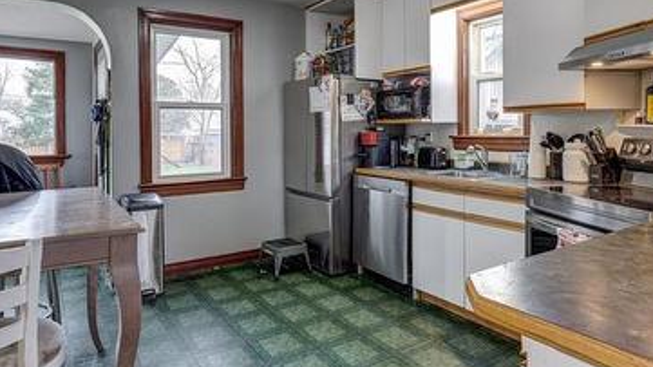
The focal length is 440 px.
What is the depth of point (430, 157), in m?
3.405
